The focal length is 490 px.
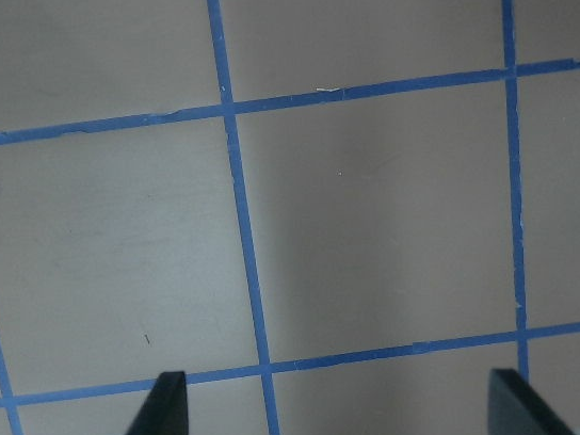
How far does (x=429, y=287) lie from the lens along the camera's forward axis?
44.6 centimetres

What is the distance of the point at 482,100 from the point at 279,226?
203 mm

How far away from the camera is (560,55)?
15.96 inches

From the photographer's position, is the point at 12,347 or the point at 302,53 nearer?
the point at 302,53

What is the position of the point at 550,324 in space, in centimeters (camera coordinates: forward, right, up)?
(45.4, 24.1, -9.9)

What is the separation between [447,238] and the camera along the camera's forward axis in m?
0.436

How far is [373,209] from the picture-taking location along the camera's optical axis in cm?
43.1

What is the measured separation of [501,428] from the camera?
0.448ft

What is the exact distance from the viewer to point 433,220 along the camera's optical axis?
43.3 centimetres

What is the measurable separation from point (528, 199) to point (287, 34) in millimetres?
253

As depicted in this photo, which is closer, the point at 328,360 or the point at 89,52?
the point at 89,52

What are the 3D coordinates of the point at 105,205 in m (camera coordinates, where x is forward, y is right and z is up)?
(0.428, -0.159, 0.011)

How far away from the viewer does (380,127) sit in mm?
416

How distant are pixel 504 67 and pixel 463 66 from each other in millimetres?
35

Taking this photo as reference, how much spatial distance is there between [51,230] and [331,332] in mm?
262

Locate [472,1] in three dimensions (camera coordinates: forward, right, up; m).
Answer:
(0.396, 0.150, 0.177)

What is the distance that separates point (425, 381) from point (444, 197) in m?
0.174

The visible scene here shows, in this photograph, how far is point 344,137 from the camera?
417 mm

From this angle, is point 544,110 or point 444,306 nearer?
point 544,110

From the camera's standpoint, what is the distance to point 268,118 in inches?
16.30

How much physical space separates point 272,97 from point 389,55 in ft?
0.339
